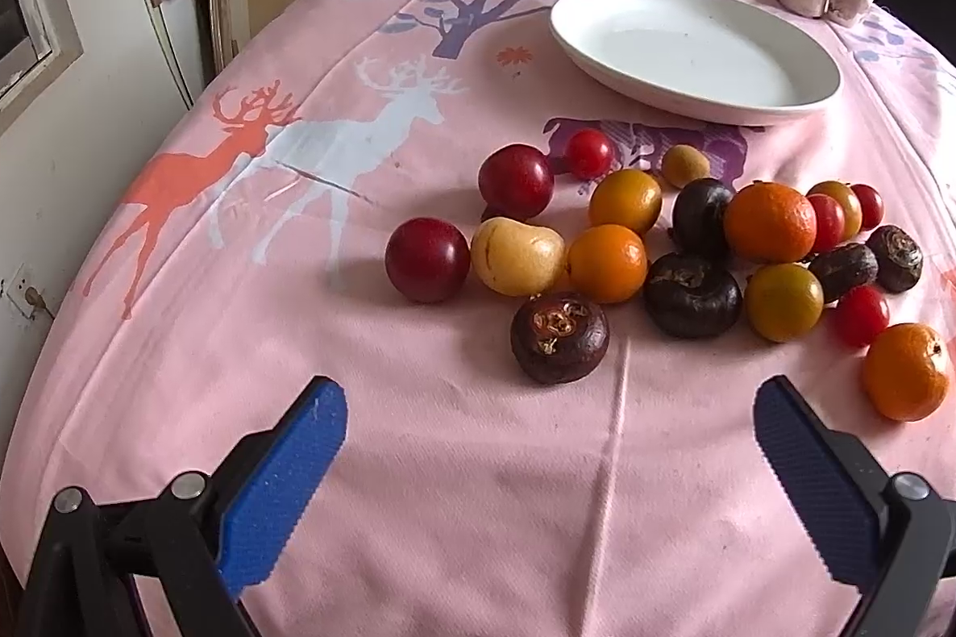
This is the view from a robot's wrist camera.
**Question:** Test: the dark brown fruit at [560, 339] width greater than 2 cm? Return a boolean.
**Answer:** true

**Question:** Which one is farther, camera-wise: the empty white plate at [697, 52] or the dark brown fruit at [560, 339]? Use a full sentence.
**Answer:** Checking the empty white plate at [697, 52] against the dark brown fruit at [560, 339], the farther from the camera turns out to be the empty white plate.

